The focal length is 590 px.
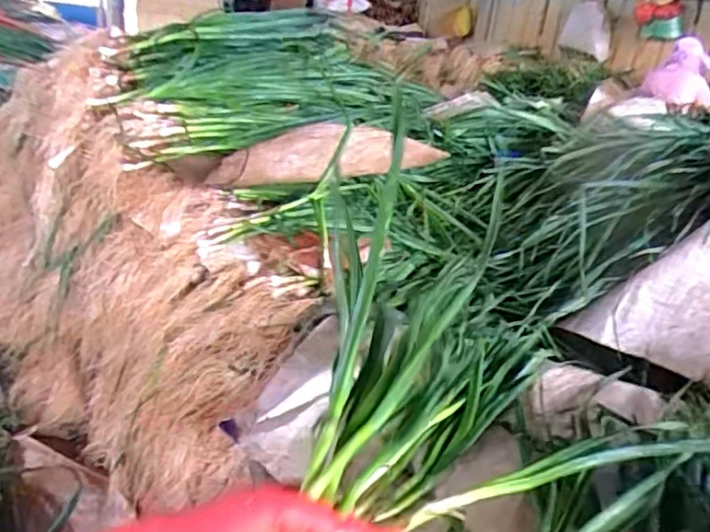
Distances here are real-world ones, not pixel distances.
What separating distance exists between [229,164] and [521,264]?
0.552m

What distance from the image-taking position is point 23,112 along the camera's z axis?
1.060 meters

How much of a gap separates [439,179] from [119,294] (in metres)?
0.646

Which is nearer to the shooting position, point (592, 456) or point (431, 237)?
point (592, 456)

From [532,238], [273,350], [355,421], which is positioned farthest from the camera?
[532,238]

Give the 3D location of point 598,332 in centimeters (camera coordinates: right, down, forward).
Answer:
(37.7, 10.4, 91.0)

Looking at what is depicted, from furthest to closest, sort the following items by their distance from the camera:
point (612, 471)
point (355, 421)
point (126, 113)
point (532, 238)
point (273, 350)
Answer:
1. point (532, 238)
2. point (126, 113)
3. point (273, 350)
4. point (612, 471)
5. point (355, 421)

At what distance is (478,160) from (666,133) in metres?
0.353

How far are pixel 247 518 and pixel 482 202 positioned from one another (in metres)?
0.881

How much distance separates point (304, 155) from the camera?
868mm

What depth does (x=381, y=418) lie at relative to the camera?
0.442 m

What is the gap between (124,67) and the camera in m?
0.984

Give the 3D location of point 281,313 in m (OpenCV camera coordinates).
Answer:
(-0.094, 0.060, 0.747)

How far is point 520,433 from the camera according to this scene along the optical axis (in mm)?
622

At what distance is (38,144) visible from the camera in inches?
36.95

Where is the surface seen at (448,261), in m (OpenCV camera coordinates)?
(0.162, -0.007, 1.010)

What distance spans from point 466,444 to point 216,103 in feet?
2.151

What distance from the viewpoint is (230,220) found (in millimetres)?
880

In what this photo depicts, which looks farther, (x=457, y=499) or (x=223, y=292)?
(x=223, y=292)

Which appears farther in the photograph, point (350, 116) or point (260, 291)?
point (350, 116)

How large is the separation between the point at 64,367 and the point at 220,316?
1.672ft

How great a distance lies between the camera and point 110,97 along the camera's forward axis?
910 mm

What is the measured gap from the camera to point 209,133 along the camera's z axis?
91.3cm
